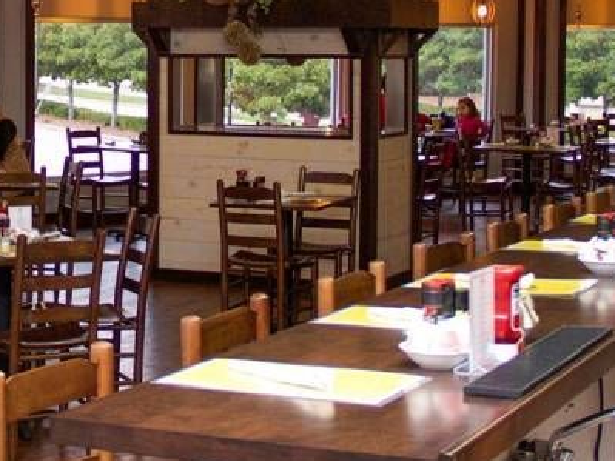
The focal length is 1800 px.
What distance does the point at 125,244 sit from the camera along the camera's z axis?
7807mm

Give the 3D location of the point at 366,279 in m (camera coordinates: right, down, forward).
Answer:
(0.15, 0.13, 4.81)

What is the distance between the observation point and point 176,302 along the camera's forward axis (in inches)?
444

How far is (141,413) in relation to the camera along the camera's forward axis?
3024 millimetres

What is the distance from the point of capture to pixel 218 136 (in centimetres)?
1204

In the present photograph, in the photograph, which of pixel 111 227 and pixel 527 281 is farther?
pixel 111 227

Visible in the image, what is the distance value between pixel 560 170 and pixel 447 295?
1378 cm

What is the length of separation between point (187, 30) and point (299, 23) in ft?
2.65

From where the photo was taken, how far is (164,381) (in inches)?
131

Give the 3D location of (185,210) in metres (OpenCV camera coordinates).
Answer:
(-0.82, -0.13, 12.19)

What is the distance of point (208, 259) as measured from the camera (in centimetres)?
1204

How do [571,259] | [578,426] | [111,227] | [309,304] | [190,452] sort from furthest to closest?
[111,227], [309,304], [571,259], [578,426], [190,452]

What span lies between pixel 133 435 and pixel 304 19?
8554mm

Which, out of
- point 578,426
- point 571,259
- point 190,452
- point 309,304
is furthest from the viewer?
point 309,304

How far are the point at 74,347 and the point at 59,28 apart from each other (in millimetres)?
10595

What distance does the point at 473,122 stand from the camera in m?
17.8

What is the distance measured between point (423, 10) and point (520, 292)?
8.21 m

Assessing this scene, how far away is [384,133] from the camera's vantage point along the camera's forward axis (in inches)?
466

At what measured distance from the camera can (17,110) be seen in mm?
15989

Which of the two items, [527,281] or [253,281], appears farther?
[253,281]

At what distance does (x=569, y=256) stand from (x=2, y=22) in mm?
11034

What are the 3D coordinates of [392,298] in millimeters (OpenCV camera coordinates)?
(206, 167, 4521)
